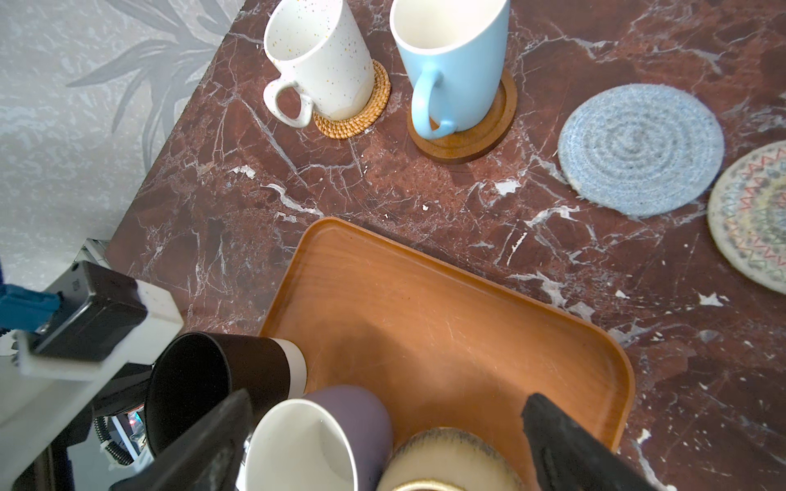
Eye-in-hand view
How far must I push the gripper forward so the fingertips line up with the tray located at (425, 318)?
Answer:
139 millimeters
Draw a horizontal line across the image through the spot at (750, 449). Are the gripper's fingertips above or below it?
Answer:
above
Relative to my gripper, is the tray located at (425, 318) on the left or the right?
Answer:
right
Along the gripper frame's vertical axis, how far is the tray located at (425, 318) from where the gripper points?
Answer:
down 83 millimeters
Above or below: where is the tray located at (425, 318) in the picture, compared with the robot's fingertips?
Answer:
above
